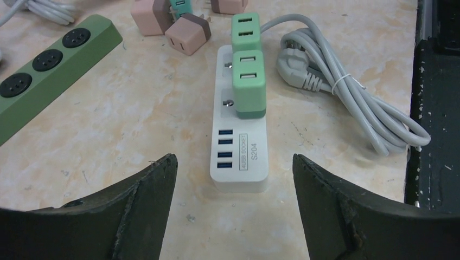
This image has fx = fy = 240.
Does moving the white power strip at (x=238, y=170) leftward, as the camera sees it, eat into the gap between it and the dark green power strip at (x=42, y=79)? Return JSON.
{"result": "yes"}
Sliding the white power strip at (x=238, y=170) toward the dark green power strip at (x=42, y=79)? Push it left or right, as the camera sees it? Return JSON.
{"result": "left"}
